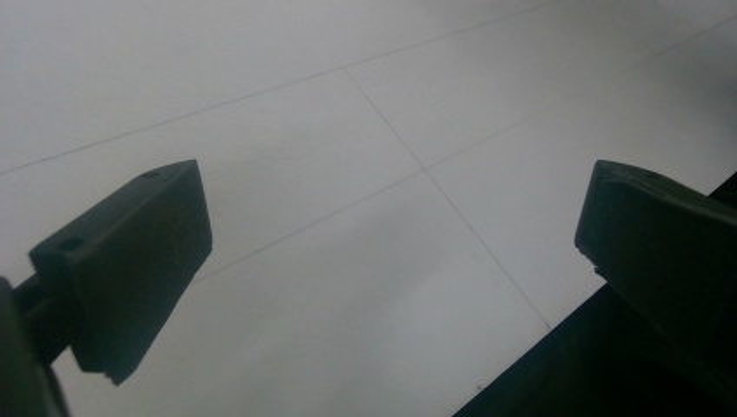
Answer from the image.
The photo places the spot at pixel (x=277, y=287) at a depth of 17.5 cm.
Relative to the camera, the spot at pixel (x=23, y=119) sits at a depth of 19.2 cm.
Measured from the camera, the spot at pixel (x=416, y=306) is 18.3 cm away.
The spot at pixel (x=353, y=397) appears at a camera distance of 15.8 cm.
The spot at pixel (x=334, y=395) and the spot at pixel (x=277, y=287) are 5.3 cm apart.
